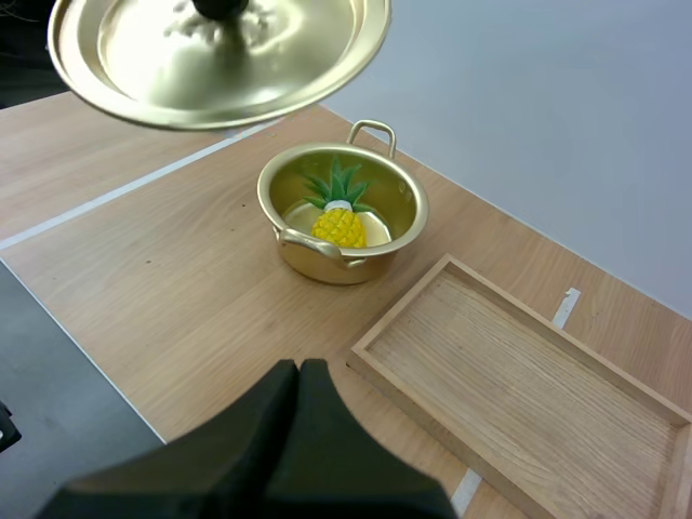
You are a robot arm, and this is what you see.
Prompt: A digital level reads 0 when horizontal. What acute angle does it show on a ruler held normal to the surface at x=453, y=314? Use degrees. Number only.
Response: 89

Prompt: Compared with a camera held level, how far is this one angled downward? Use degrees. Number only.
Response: 48

